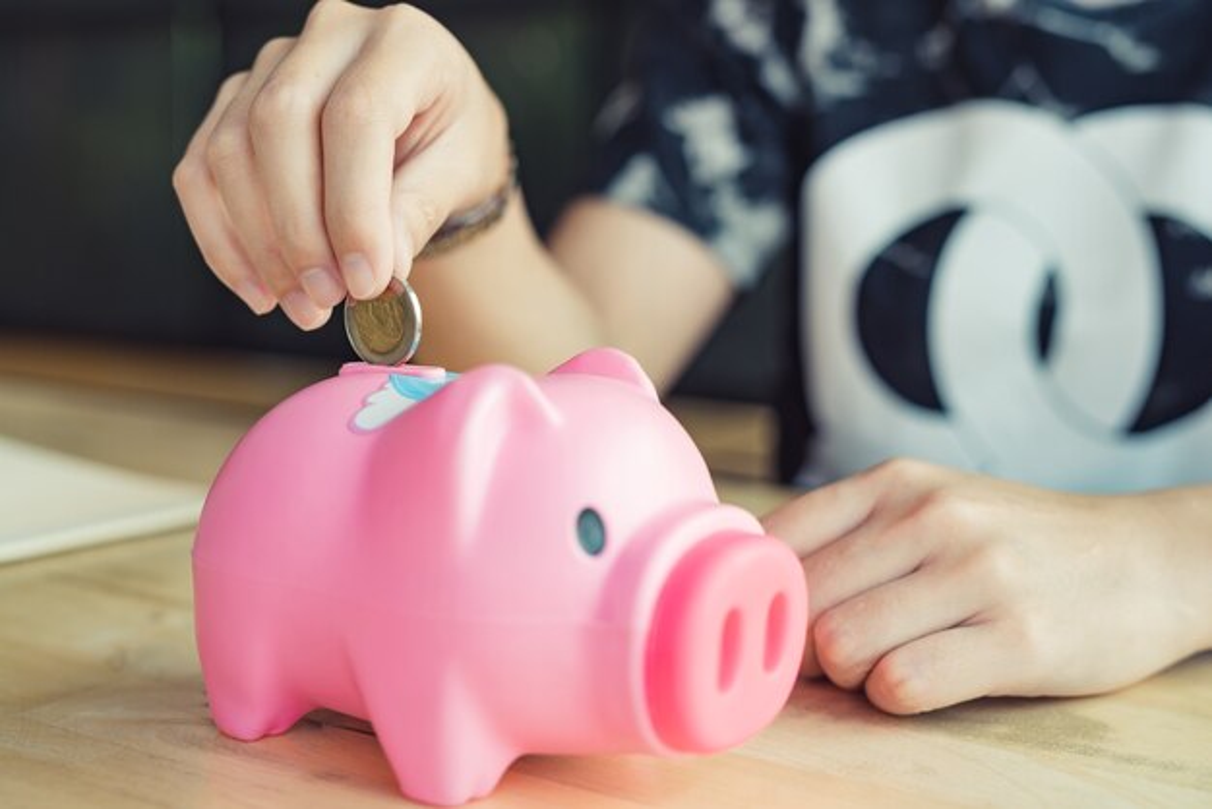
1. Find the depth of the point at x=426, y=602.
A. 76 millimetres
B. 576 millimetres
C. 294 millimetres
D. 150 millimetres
B.
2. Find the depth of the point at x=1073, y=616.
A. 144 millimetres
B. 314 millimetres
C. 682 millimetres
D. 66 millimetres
C.
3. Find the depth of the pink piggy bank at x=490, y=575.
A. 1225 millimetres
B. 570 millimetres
B.
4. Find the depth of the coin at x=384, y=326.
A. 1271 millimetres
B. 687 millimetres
B.
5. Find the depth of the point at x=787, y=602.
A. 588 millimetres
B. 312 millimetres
A.
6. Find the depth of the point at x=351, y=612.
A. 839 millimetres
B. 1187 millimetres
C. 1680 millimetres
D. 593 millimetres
D.
